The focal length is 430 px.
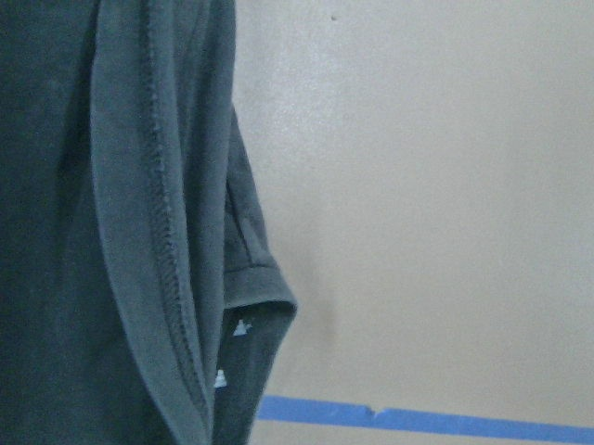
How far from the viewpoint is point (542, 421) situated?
247mm

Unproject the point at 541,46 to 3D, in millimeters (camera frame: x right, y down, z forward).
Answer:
(160, -115, 282)

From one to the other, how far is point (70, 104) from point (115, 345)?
0.085m

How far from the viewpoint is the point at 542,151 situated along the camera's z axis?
272 mm

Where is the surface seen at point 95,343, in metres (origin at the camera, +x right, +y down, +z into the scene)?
(-0.069, 0.041, 0.145)

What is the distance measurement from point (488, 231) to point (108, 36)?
21.2cm

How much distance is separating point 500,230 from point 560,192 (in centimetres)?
6.1

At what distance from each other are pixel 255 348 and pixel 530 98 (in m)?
0.231

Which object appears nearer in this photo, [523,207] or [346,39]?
[346,39]

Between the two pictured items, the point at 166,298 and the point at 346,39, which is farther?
the point at 346,39

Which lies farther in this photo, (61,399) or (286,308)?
(286,308)

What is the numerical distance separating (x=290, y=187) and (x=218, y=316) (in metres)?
0.070

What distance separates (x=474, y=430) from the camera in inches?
8.88

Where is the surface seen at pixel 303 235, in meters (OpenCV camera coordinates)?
(0.002, 0.007, 0.198)

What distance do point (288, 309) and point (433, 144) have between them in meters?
0.125

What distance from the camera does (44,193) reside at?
0.473ft

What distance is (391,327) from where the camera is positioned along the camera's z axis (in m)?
0.212

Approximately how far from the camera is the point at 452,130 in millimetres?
242

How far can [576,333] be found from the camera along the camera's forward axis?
0.876ft

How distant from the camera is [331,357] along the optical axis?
0.197 metres

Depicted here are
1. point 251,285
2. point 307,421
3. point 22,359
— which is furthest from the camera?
point 307,421

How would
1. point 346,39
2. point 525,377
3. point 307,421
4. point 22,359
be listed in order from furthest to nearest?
1. point 525,377
2. point 346,39
3. point 307,421
4. point 22,359

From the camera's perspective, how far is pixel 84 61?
153 millimetres
